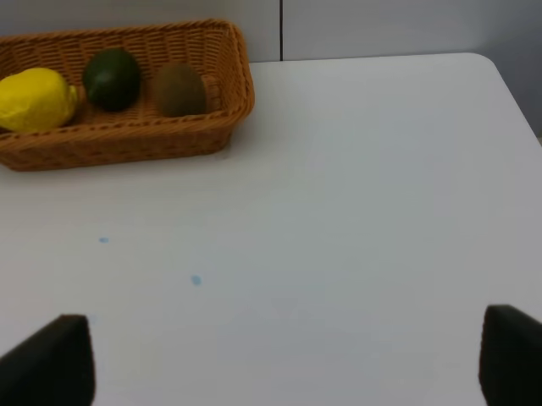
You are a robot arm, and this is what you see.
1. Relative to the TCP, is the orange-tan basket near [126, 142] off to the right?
nope
